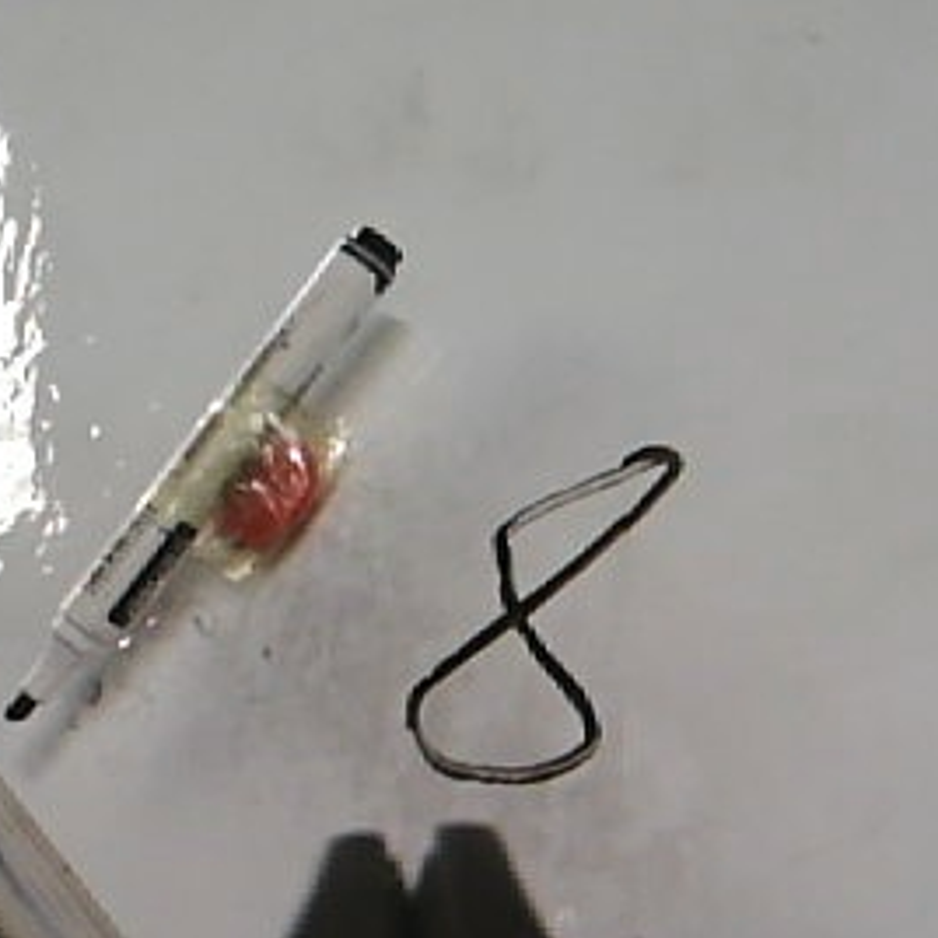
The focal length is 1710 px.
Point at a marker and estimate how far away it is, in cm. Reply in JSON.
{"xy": [103, 610], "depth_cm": 38.5}
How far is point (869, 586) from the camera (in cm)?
30.1
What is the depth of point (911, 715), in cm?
28.3
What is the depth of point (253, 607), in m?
0.388
